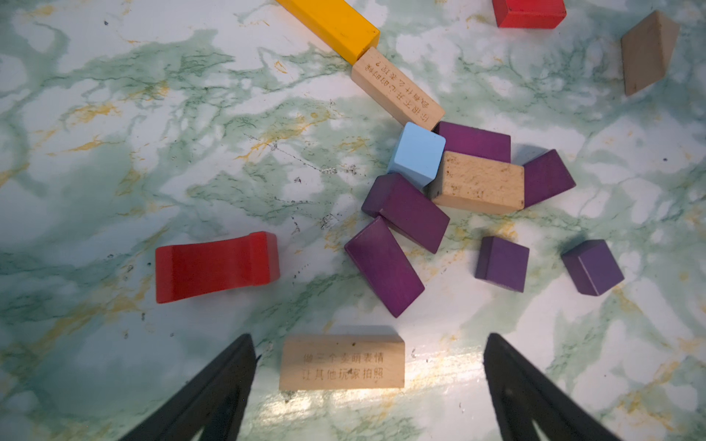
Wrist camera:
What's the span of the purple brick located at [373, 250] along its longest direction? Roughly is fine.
The length of the purple brick located at [373, 250] is about 6 centimeters.

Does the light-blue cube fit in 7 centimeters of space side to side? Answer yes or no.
Yes

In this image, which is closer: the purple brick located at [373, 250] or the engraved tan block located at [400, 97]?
The purple brick located at [373, 250] and the engraved tan block located at [400, 97] differ in depth, and the closer of them is the purple brick.

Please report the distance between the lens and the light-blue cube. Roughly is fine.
The z-distance from the camera to the light-blue cube is 16 centimeters.

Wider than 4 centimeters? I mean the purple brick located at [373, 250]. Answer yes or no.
No

